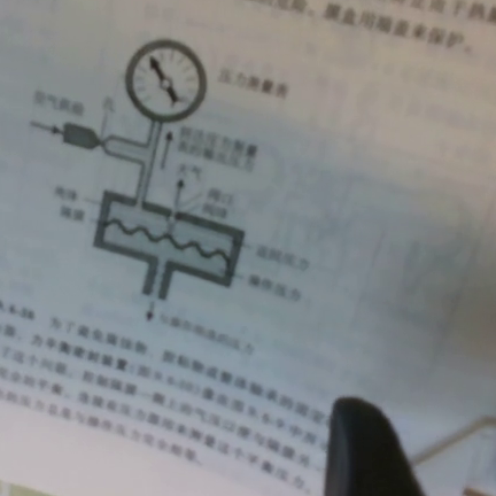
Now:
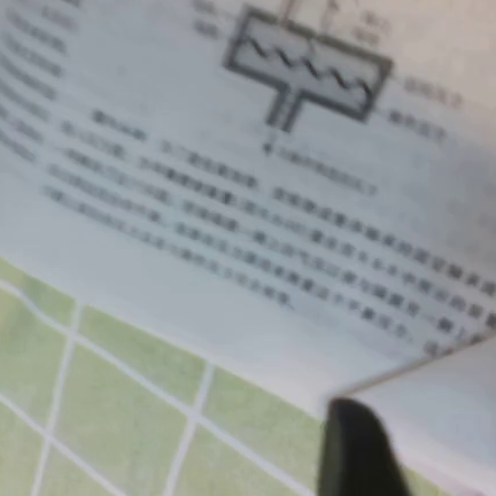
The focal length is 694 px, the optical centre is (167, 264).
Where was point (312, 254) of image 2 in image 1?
[208, 411]
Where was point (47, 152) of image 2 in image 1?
out of view
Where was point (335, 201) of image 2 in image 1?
[219, 360]
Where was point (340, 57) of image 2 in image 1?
[197, 231]
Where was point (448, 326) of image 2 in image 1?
hidden
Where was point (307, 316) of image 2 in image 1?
[212, 471]
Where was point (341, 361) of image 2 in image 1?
out of view
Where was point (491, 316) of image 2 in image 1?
hidden
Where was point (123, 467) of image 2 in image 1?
out of view
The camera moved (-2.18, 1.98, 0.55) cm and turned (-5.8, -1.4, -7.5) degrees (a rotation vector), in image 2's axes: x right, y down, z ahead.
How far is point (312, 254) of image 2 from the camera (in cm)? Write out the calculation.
Match in image 1: (208, 411)
Lens distortion: small
Without the rotation = (208, 411) rotated by (5.8, 1.4, 7.5) degrees = (209, 344)
Disparity in x = 209 - 312 = -103 px
Pixels from centre = 209 - 167 = 42 px
Depth = (focal length * move right - pixels from centre * move ahead) / disparity = (694 * (-2.18) - 42 * 0.55) / (-103) = (-1512.92 - 23.1) / (-103) = -1536.02 / (-103) = 14.9 cm
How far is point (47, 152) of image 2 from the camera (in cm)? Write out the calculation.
Match in image 1: out of view, so can't triangulate
Estimated depth: about 16.4 cm
